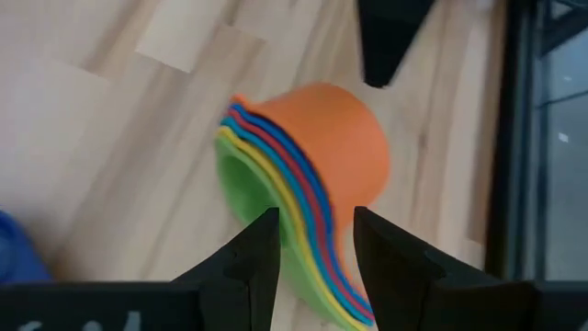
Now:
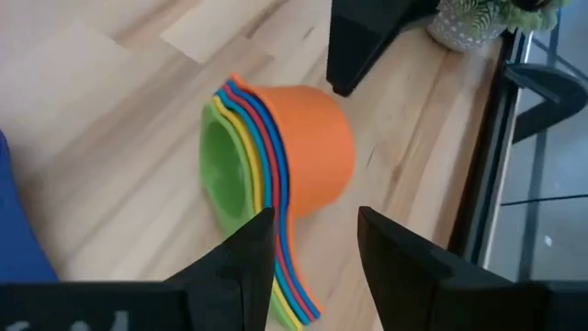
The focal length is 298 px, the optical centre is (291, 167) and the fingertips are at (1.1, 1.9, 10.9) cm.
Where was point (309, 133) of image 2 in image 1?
[338, 146]
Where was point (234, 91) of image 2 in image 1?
[245, 117]
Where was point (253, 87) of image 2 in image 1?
[262, 108]
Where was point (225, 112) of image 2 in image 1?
[240, 144]
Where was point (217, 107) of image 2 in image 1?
[229, 139]
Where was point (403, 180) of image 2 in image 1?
[431, 147]
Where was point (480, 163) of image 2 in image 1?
[508, 106]
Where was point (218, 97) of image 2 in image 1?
[227, 127]
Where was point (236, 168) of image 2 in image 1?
[267, 198]
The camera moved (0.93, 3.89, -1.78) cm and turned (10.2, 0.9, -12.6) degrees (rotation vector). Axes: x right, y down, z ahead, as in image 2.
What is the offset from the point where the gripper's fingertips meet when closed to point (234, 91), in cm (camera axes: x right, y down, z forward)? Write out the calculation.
Match in image 1: (245, 117)
Lens distortion: small
Without the rotation = (245, 117) rotated by (-10.2, -0.9, 12.6) degrees = (247, 161)
Parallax in y = 161 - 91 = 70 px
Pixels from centre = 161 - 167 = -6 px
Depth = (focal length * move down - pixels from centre * move ahead) / parallax = (298 * 3.89 - (-6) * (-1.78)) / 70 = (1159.22 - 10.68) / 70 = 1148.54 / 70 = 16.4 cm
Right of the camera = (x - centre x) * depth / focal length = (234 - 291) * 16.4 / 298 = -3.1 cm
Down from the camera = (y - centre y) * depth / focal length = (91 - 167) * 16.4 / 298 = -4.2 cm
Offset = (right, down, depth) - fingertips = (-3.1, -4.2, 16.4) - (1.1, 1.9, 10.9) = (-4.2, -6.1, 5.5) cm
Between the fingers? no
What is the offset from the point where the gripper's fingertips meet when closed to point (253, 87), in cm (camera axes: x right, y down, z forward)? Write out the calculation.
Match in image 1: (262, 108)
Lens distortion: small
Without the rotation = (262, 108) rotated by (-10.2, -0.9, 12.6) degrees = (266, 156)
Parallax in y = 156 - 87 = 69 px
Pixels from centre = 156 - 167 = -11 px
Depth = (focal length * move down - pixels from centre * move ahead) / parallax = (298 * 3.89 - (-11) * (-1.78)) / 69 = (1159.22 - 19.58) / 69 = 1139.64 / 69 = 16.5 cm
Right of the camera = (x - centre x) * depth / focal length = (253 - 291) * 16.5 / 298 = -2.1 cm
Down from the camera = (y - centre y) * depth / focal length = (87 - 167) * 16.5 / 298 = -4.4 cm
Offset = (right, down, depth) - fingertips = (-2.1, -4.4, 16.5) - (1.1, 1.9, 10.9) = (-3.2, -6.3, 5.6) cm
Between the fingers? no
